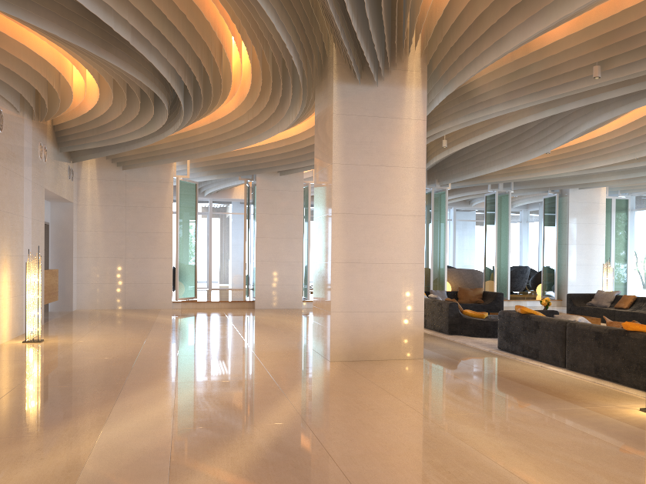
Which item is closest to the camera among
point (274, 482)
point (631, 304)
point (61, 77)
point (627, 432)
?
point (274, 482)

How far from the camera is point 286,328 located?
42.4 ft

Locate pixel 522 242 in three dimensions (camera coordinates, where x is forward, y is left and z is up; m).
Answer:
(27.69, -8.23, -0.02)

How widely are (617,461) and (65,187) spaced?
1407cm

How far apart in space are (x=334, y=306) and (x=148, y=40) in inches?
147

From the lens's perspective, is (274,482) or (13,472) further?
(13,472)

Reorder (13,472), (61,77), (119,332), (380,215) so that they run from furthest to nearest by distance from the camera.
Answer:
(61,77) > (119,332) > (380,215) > (13,472)

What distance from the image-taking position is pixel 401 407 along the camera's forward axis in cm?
586

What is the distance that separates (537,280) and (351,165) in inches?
674

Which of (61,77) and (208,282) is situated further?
(208,282)

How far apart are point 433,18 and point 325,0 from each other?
81.2 inches

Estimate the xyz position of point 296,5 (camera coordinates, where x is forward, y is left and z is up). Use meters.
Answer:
(6.88, 0.26, 2.33)

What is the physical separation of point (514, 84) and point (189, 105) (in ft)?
17.4

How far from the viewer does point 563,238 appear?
2012cm

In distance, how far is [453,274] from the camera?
22294 millimetres

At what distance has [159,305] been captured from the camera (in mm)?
17806

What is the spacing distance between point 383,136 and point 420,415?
14.1 feet

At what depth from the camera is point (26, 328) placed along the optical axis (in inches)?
415

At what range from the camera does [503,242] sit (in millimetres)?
20103

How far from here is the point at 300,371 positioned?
783cm

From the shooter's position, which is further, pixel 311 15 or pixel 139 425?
pixel 311 15

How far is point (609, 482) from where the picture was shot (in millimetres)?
3800

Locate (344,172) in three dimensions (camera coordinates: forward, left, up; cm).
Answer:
(869, -28, 87)
